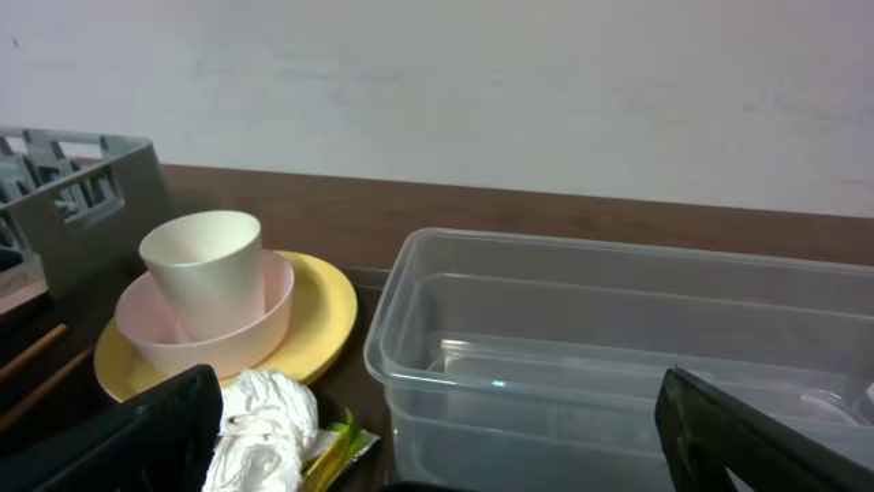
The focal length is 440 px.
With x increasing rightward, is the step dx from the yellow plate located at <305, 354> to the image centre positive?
yes
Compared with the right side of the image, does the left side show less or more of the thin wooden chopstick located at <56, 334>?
more
